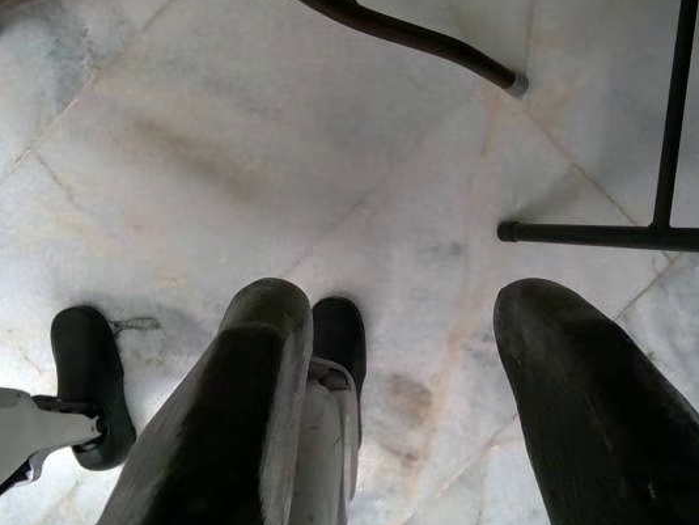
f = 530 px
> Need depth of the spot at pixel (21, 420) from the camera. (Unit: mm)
451 mm
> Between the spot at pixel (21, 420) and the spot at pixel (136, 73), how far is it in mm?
399 mm
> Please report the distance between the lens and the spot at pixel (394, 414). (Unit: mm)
643 mm
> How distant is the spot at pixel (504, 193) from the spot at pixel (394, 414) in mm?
296 mm
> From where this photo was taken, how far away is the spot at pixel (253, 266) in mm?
642 mm
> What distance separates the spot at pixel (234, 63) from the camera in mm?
624 mm
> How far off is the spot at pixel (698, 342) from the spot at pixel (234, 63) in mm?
648 mm
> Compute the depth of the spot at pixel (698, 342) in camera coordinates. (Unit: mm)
622 mm
